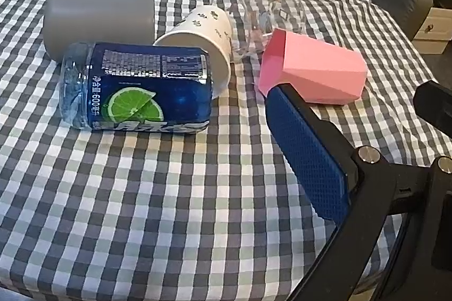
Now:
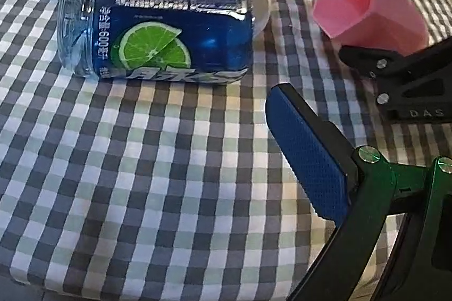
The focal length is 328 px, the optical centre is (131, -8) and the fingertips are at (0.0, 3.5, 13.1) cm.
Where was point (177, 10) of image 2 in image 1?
[152, 77]
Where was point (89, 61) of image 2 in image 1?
[84, 116]
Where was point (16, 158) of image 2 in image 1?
[26, 192]
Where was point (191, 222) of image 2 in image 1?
[167, 239]
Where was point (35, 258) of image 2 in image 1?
[44, 267]
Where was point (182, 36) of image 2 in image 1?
[156, 97]
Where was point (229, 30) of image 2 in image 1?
[194, 91]
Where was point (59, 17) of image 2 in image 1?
[59, 81]
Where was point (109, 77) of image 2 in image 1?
[100, 129]
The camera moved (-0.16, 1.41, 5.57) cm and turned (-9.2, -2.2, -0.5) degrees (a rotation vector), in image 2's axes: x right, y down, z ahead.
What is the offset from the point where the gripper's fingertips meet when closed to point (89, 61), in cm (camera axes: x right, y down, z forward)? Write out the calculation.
Match in image 1: (84, 116)
Lens distortion: small
Without the rotation = (84, 116) rotated by (9.2, 2.2, 0.5) degrees = (98, 58)
Disparity in x = 98 − 89 = 9 px, too small to triangulate
Depth by eye ≈ 18.2 cm
Right of the camera = (x − centre x) × depth ÷ focal length = (89 − 131) × 18.2 ÷ 328 = -2.3 cm
Down from the camera = (y − centre y) × depth ÷ focal length = (61 − (-8)) × 18.2 ÷ 328 = 3.8 cm
From the fingertips = (right, down, depth) − fingertips = (-2.3, 3.8, 18.2) − (0.0, 3.5, 13.1) = (-2.3, 0.3, 5.1) cm
Between the fingers? no
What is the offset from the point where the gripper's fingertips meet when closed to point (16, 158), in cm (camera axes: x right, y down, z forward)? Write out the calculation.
Match in image 1: (26, 192)
Lens distortion: too large to triangulate
Depth by eye ≈ 16.8 cm
Right of the camera ≈ -6.8 cm
Down from the camera ≈ 9.8 cm
From the fingertips = (right, down, depth) − fingertips = (-6.8, 9.8, 16.8) − (0.0, 3.5, 13.1) = (-6.8, 6.3, 3.7) cm
Between the fingers? no
